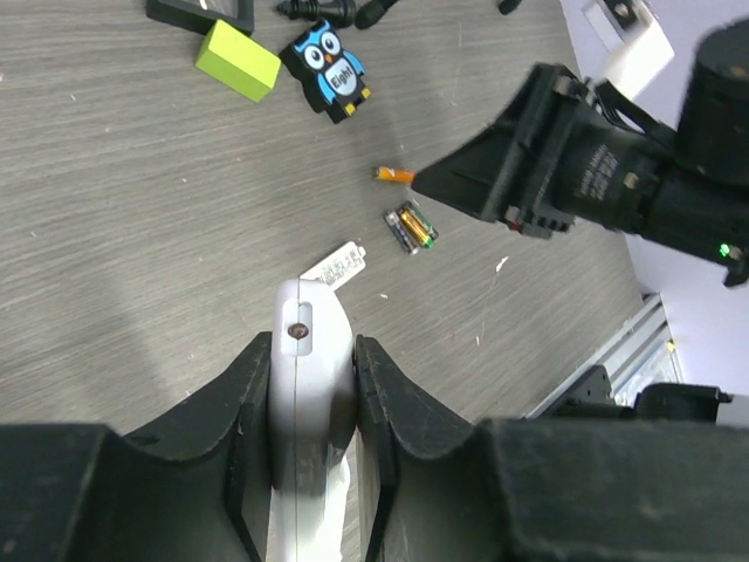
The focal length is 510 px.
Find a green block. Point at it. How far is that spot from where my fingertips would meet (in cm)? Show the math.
Where the fingertips would meet: at (310, 345), depth ≈ 14.9 cm
Green block: at (236, 61), depth ≈ 33.5 cm
Ahead = object depth − fingertip depth = 33.5 − 14.9 = 18.6 cm
Right of the fingertips ≈ -5.3 cm
Down from the fingertips ≈ -16.5 cm
Total distance = √(ahead² + right² + down²) = √(18.6² + (-5.3)² + (-16.5)²) = 25.4 cm
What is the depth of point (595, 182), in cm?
29.4
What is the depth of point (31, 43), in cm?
28.5
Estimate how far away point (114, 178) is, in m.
0.30
